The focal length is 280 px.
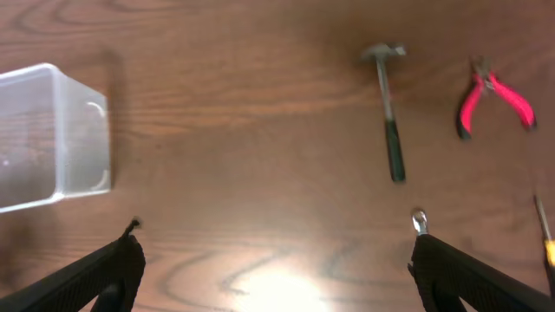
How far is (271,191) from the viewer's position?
0.390 m

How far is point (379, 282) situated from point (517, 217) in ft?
0.590

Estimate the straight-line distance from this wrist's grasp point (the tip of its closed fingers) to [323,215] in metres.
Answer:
0.289

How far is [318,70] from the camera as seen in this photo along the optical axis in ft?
1.301

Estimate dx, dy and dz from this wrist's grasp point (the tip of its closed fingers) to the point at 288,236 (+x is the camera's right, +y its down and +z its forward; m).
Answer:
(0.018, 0.075, 0.284)

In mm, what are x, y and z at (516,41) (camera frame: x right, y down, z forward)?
(304, -143, 352)

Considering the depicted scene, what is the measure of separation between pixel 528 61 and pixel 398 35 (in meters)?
0.157

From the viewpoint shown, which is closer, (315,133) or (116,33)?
(315,133)

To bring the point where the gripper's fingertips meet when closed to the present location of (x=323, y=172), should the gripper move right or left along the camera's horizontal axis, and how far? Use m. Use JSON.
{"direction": "right", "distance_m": 0.065}

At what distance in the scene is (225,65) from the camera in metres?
0.425

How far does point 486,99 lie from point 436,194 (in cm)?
13.6

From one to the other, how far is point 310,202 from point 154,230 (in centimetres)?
23.4

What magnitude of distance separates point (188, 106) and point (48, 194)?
282 mm

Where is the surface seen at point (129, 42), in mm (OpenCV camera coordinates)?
(-241, -186, 464)

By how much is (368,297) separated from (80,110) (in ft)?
1.514

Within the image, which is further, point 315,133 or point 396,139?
point 315,133

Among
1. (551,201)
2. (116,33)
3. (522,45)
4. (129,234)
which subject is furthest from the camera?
(116,33)

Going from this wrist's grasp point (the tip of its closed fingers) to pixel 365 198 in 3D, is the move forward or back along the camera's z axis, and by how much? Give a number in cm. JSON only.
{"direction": "forward", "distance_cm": 27.0}

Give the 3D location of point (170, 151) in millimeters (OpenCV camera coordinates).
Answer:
(-158, -5, 426)

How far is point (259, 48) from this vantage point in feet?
1.371

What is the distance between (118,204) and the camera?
17.06 inches

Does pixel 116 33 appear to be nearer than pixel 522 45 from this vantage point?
No

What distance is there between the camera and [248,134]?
406 mm

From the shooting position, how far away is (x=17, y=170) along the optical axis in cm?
47.7

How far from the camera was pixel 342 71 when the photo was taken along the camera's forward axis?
0.390 meters

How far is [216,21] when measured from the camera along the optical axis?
437 millimetres

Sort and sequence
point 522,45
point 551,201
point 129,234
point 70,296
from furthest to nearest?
point 129,234 → point 522,45 → point 551,201 → point 70,296
